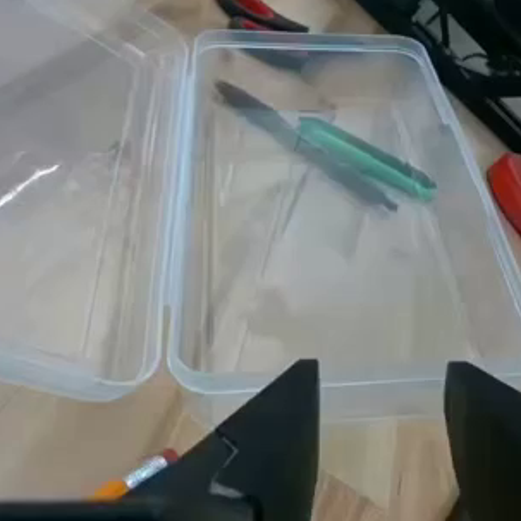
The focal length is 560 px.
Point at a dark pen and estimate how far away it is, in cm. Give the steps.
Location: (262, 116)
Endpoints: (217, 83), (394, 211)
Span in the image = sqrt((394 - 217)^2 + (211 - 83)^2) = 218 px
Real span: about 14.3 cm
Distance = focal length * real span / span in the image = 560 * 14.3 / 218 = 36.7 cm
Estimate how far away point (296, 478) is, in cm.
7.8
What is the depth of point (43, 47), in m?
0.254
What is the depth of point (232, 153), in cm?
30.5
